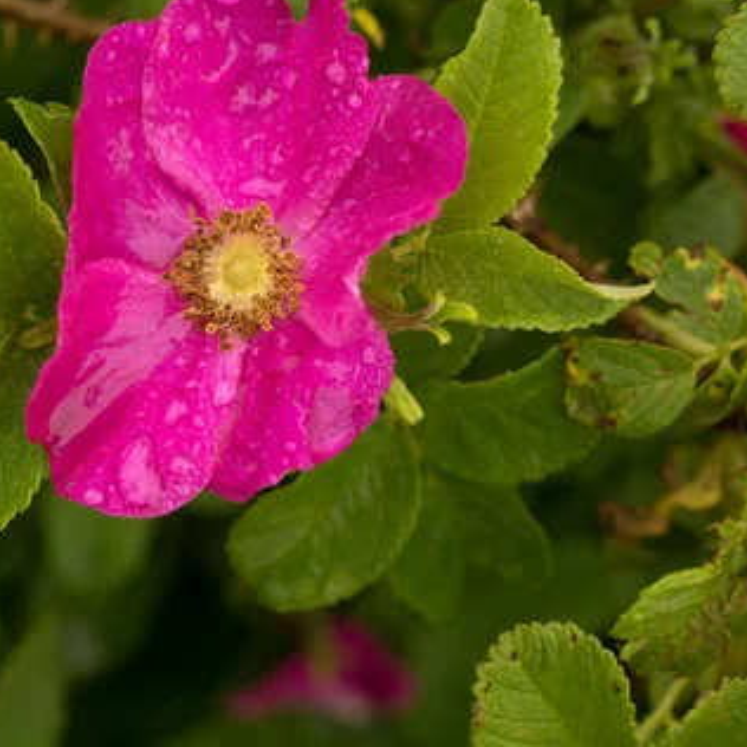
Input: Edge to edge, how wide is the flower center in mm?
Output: 20
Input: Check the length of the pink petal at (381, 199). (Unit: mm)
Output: 36
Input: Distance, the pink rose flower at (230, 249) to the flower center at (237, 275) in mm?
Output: 6
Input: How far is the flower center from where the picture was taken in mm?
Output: 367
